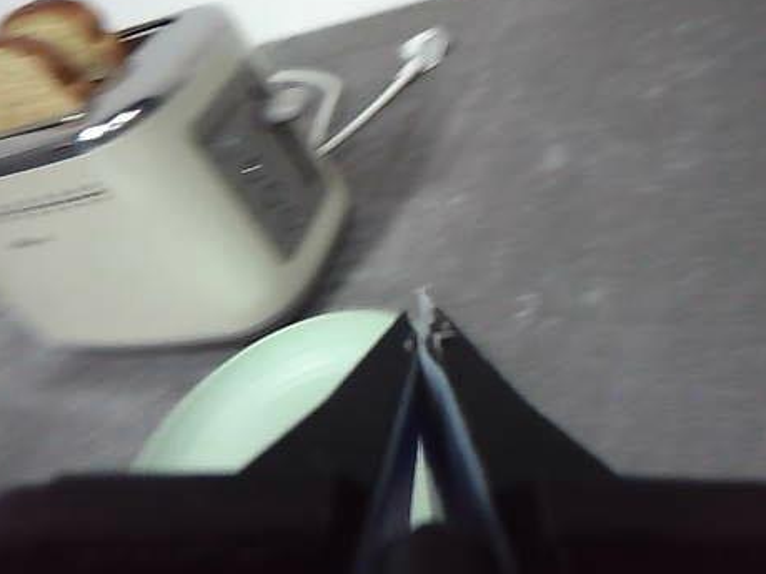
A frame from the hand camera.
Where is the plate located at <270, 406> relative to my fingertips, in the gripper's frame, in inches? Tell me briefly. The gripper should go 3.4in left, 7.8in down and 9.3in forward.
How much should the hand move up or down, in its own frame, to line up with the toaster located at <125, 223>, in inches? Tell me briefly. It's 3.9in down.
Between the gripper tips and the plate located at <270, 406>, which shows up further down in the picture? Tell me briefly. The plate located at <270, 406> is further down in the picture.
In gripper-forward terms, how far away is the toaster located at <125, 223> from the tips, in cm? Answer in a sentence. The fingertips would come level with the toaster located at <125, 223> after a forward move of 26.6cm.
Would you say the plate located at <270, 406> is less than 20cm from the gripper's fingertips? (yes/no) No.
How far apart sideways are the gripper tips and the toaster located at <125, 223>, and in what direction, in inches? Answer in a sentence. To be in line with the toaster located at <125, 223>, the fingertips should slide 6.5in left.
